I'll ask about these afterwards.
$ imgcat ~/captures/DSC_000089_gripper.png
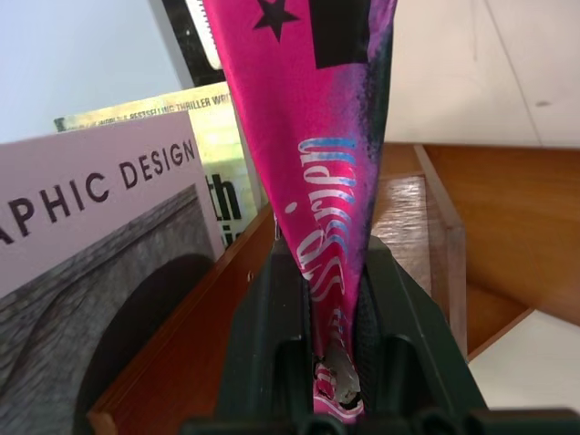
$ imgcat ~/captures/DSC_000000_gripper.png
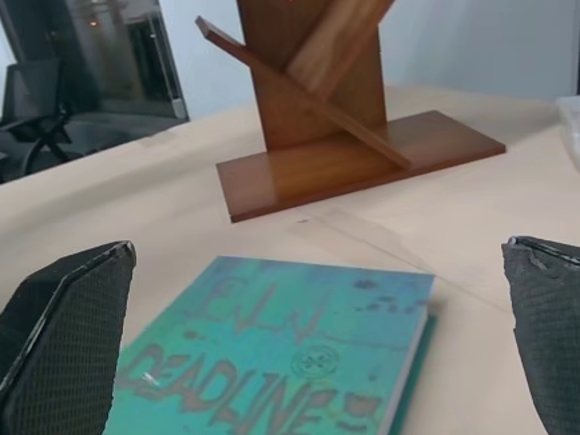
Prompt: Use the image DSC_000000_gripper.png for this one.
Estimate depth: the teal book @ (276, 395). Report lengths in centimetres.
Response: 25.7 cm

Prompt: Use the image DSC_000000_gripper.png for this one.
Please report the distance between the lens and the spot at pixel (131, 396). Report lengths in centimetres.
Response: 27.7 cm

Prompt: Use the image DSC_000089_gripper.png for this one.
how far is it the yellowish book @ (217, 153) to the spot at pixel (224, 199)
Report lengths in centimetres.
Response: 3.8 cm

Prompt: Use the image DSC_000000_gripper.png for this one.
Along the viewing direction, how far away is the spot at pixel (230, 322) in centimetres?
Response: 31.9 cm

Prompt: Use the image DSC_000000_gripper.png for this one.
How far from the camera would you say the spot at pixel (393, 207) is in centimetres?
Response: 48.0 cm

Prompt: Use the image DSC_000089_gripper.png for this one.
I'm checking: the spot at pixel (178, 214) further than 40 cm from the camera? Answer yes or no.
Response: No

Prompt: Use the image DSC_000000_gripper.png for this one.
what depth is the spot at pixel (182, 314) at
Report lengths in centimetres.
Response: 33.7 cm

